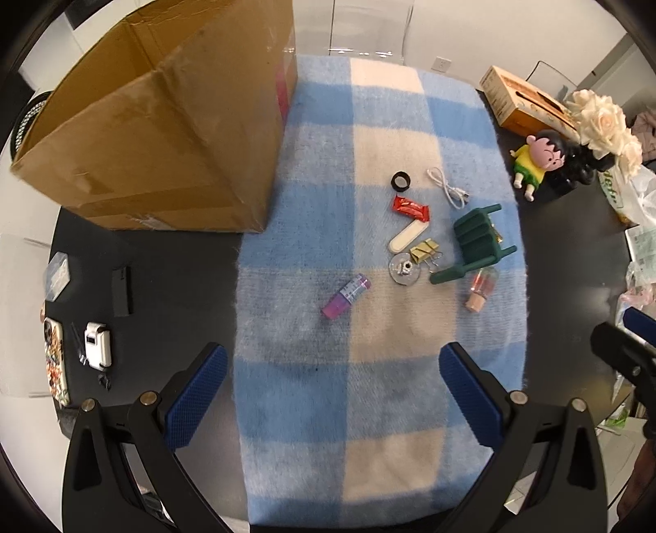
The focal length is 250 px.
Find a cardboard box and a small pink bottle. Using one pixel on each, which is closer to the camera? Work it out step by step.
Cardboard box: pixel (162, 130), depth ~ 9.5 cm
Small pink bottle: pixel (345, 298), depth ~ 25.8 cm
Compare the depths: 9.5 < 25.8
Closer: cardboard box
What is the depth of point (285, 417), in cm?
24.5
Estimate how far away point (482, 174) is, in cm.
31.6
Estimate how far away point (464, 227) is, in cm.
27.2
